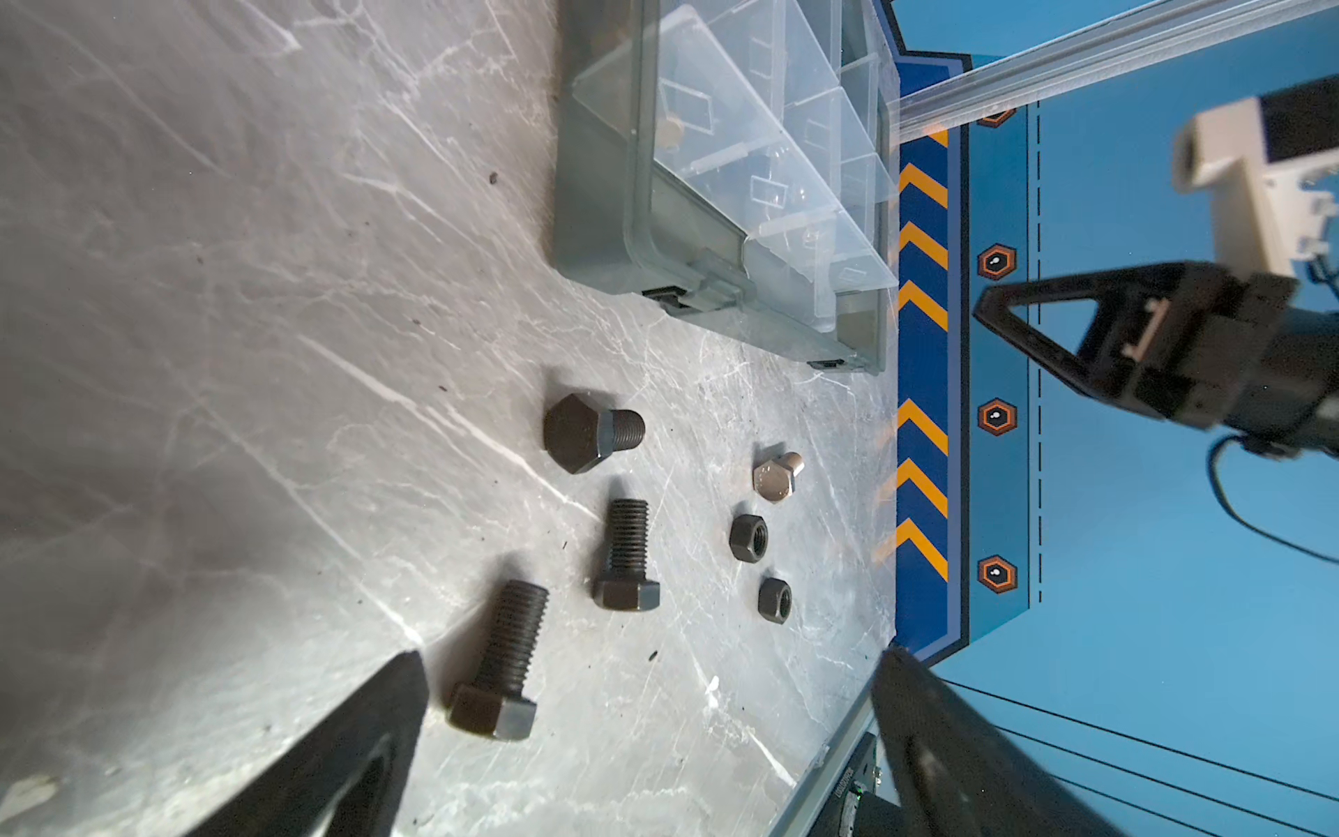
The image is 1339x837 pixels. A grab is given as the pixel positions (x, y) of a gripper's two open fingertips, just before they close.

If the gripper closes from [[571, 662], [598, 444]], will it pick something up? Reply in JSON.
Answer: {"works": false, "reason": "slips"}

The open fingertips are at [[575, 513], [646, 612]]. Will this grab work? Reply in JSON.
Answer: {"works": true}

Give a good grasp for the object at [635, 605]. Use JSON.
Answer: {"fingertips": [[554, 580], [656, 555]]}

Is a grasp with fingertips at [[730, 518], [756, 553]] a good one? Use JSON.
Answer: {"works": true}

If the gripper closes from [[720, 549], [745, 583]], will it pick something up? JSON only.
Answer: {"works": false, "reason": "slips"}

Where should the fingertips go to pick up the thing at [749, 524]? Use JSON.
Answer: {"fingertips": [[738, 580], [748, 496]]}

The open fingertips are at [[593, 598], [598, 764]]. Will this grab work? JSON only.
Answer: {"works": false, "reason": "misses"}

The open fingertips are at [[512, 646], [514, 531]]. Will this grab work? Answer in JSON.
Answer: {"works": false, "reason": "finger_hits_object"}

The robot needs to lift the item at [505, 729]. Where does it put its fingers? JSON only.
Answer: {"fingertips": [[455, 755], [526, 547]]}

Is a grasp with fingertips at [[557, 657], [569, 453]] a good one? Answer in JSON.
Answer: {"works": false, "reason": "finger_hits_object"}

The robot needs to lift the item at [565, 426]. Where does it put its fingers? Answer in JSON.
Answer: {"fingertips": [[566, 534], [578, 336]]}

